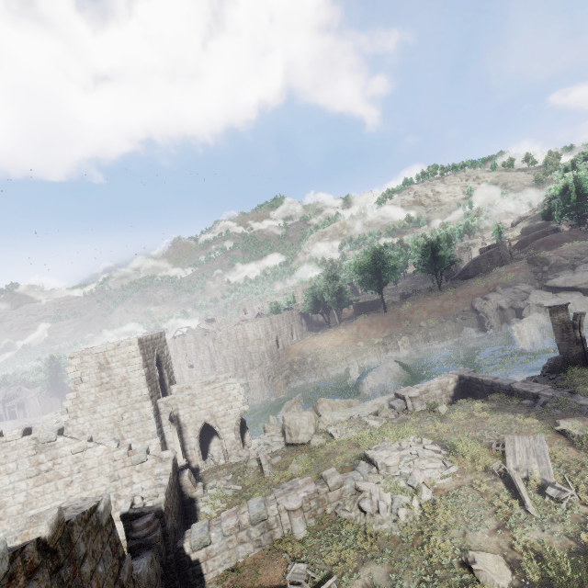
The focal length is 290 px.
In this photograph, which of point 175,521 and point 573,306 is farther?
point 573,306

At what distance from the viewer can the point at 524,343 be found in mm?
33688

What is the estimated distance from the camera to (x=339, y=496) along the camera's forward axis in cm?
1274

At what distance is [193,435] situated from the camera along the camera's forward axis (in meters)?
20.7

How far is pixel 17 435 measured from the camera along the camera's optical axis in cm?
1373

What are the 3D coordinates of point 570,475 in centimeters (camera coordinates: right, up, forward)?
(1010, -664, 1076)

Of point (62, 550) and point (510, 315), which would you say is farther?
point (510, 315)

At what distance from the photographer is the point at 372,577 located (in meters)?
9.29

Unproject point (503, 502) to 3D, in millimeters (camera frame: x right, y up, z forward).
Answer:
(7531, -7465, 10547)

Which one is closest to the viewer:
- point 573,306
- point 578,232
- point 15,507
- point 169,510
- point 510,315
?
point 169,510

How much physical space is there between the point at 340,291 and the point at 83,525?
53025mm

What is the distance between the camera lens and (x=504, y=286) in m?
45.3

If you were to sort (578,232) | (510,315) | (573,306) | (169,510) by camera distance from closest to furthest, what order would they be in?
(169,510) → (573,306) → (510,315) → (578,232)

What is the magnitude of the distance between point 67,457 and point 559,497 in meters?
20.3

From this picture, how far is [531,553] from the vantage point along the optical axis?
8.05 meters

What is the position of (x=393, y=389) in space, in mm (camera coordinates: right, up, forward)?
(10850, -10350, 32000)

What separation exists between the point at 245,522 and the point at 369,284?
145 feet

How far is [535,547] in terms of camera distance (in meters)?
8.70

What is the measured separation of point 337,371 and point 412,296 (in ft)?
92.6

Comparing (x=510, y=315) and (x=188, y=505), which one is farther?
(x=510, y=315)

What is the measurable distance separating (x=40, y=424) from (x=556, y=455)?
28.1 metres

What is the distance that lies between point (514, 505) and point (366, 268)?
143 ft

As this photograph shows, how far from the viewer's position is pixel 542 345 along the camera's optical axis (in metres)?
32.3
